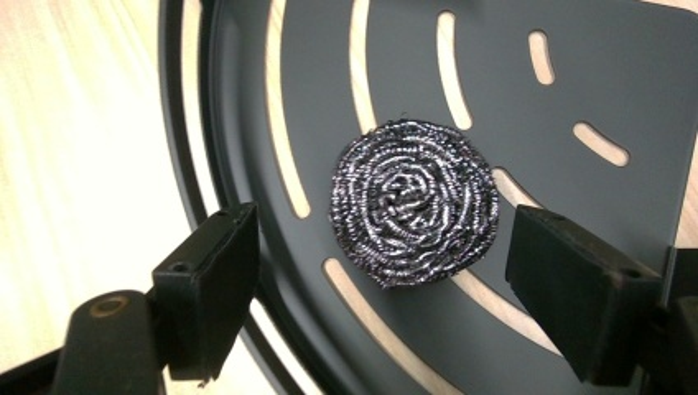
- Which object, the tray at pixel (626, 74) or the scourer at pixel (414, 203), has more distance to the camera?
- The tray
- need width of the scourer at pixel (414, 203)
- Around 5.6cm
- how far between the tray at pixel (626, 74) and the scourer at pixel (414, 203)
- Around 12.1cm
